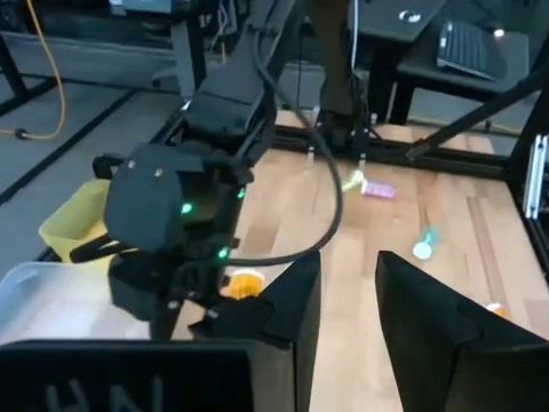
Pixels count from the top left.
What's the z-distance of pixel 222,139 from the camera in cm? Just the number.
33.2
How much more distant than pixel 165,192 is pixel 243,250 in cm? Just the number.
31.5
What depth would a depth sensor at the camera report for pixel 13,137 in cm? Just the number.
259.6
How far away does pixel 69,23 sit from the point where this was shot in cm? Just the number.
373.5
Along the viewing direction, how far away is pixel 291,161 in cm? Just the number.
77.0
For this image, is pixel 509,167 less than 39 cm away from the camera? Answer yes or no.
no
